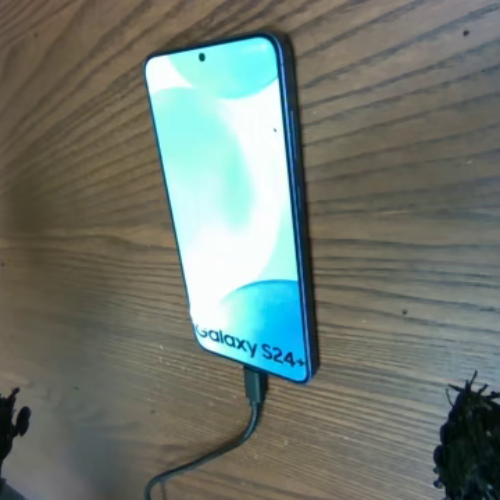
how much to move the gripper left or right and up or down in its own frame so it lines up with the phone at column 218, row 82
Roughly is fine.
Left by 0.01 meters and up by 0.06 meters.
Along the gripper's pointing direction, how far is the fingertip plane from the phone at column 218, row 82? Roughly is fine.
0.12 meters.
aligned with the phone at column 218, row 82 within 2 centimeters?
Nope.
